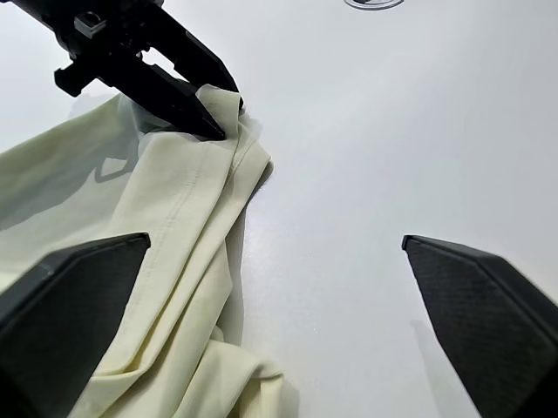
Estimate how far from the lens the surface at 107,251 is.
Roughly 7.7 cm
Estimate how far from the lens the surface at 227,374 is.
Roughly 12.1 cm
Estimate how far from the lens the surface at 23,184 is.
Roughly 20.0 cm
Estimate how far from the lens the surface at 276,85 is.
Roughly 22.8 cm
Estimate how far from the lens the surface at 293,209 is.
Roughly 17.4 cm
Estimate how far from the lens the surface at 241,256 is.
Roughly 16.4 cm
